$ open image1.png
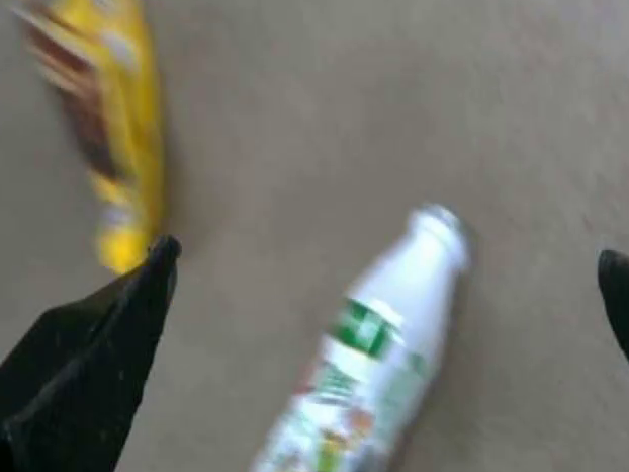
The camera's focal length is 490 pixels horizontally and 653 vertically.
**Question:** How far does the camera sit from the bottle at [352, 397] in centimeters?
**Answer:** 20.2

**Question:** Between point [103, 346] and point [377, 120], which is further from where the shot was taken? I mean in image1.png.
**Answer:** point [377, 120]

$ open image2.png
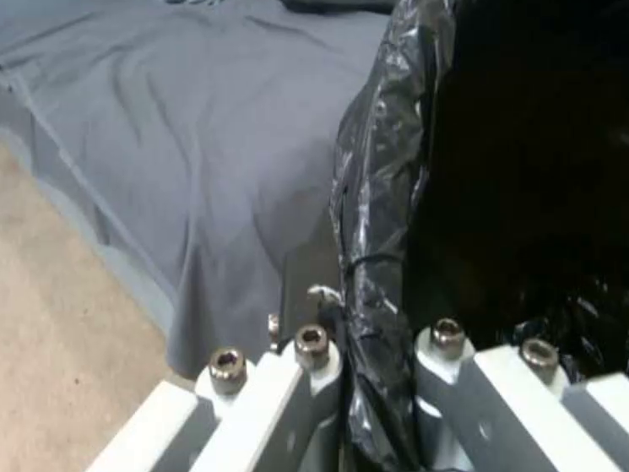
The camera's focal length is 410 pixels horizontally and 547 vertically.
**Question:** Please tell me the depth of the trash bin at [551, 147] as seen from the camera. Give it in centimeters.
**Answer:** 19.6

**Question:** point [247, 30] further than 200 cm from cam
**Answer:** nope

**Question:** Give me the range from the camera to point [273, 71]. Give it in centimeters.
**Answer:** 60.2

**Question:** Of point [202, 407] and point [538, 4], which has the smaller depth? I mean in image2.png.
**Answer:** point [202, 407]

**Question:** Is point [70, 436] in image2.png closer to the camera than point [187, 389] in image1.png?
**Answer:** nope

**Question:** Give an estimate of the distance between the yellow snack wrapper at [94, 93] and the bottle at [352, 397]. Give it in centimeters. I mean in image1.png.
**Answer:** 17.4

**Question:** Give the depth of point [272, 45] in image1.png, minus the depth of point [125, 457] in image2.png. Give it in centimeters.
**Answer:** 22.4

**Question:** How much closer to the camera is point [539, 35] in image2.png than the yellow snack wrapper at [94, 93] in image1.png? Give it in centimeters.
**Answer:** 9.8

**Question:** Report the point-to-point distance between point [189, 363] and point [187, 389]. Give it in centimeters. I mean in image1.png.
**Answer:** 1.0

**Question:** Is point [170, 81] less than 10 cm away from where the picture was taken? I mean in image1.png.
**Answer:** nope

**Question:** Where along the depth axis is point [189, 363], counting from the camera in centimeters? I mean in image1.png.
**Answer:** 25.5

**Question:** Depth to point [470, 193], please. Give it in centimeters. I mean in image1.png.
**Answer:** 25.9

